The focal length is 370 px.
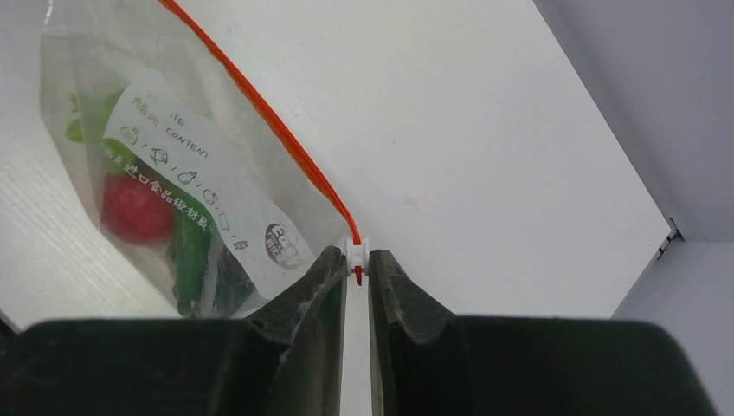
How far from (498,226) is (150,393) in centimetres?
48.9

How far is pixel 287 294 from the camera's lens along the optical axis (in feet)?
0.312

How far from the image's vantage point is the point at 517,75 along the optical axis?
0.511 meters

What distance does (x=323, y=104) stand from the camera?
0.409 m

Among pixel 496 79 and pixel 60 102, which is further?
pixel 496 79

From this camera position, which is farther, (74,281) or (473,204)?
(473,204)

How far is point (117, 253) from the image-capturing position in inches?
13.06

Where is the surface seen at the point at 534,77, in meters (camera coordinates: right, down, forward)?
(0.240, -0.181, 0.522)

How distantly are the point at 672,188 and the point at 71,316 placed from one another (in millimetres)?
810

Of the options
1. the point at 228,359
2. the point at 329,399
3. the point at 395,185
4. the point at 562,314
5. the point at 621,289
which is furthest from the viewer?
the point at 621,289

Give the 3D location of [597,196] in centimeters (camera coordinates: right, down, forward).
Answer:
(34.7, -1.5, 54.9)

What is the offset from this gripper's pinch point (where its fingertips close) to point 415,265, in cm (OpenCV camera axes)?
(6.3, 5.1, 28.5)

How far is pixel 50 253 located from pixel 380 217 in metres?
0.307

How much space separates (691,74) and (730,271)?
0.289 m

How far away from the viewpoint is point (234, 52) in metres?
0.379

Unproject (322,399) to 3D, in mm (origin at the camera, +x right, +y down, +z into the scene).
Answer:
(-9, 40, 77)

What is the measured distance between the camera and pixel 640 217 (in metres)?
0.581

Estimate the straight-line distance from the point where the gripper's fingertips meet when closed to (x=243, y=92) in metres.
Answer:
0.284

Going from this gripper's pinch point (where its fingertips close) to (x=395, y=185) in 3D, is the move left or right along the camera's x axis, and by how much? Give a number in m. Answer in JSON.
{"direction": "right", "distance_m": 0.039}

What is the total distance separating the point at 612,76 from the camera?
559 mm

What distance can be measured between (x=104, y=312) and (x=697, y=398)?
39.8cm

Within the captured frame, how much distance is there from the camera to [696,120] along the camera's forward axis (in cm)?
51.5

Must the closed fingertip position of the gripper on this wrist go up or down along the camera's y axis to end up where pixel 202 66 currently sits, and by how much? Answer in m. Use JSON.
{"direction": "up", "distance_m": 0.154}

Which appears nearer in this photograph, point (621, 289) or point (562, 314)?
point (562, 314)

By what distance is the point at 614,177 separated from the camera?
1.858 feet

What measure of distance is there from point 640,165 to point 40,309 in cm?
78.3

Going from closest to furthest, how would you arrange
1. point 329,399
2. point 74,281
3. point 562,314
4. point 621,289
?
point 329,399 → point 74,281 → point 562,314 → point 621,289
